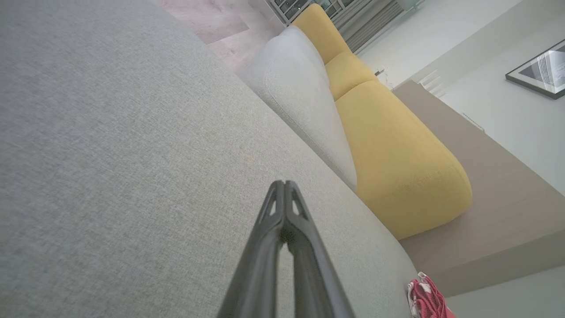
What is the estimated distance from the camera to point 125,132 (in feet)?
0.58

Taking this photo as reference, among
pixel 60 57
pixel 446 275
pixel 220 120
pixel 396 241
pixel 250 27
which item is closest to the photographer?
pixel 60 57

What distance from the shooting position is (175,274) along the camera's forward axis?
0.16 metres

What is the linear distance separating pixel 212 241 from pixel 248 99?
0.924 feet

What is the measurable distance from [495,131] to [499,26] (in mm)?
942

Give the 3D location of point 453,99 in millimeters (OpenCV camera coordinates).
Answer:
(1343, -538, 1646)

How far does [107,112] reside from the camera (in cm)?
17.5

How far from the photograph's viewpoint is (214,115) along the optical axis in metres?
0.28

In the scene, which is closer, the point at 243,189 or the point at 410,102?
the point at 243,189

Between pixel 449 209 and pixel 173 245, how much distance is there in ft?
3.15

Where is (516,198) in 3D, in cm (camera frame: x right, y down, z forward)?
(85.8, 11.0, 74.7)

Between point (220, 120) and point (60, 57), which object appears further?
point (220, 120)

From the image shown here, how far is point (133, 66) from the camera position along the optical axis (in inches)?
8.81

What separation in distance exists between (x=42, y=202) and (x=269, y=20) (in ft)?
12.64

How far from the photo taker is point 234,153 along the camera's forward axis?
0.27 meters

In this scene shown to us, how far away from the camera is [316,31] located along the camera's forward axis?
2550 mm

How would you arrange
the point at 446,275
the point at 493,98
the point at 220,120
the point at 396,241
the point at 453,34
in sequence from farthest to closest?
the point at 453,34 → the point at 493,98 → the point at 446,275 → the point at 396,241 → the point at 220,120

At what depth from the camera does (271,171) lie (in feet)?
1.00

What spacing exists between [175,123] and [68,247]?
14.0 centimetres

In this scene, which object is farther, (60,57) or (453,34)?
(453,34)

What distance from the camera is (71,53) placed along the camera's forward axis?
7.07 inches

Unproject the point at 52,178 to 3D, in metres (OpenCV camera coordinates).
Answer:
(-0.144, 0.007, 0.128)

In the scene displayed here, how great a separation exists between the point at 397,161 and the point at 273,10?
3612 millimetres
